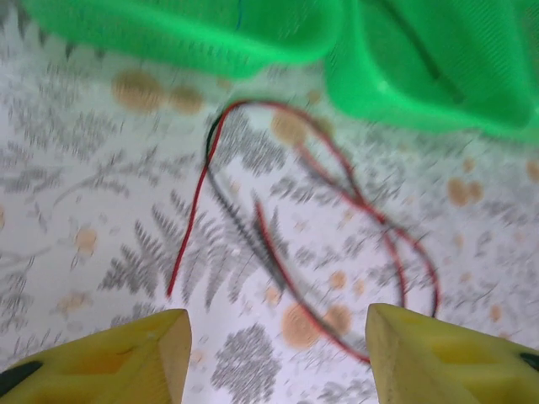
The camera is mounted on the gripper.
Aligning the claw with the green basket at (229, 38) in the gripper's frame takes 3.0 centimeters left and 7.5 centimeters up.
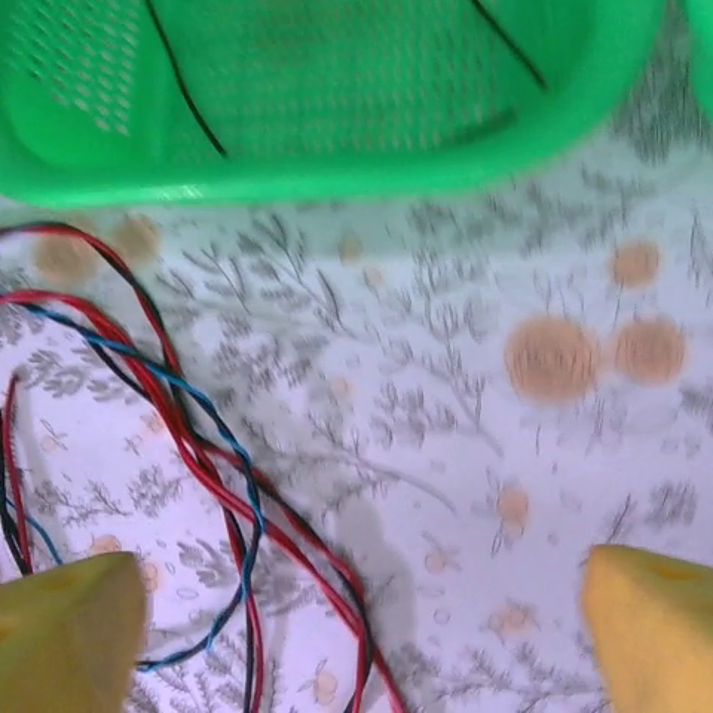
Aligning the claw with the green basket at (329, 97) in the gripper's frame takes 1.4 centimeters left and 6.7 centimeters up.
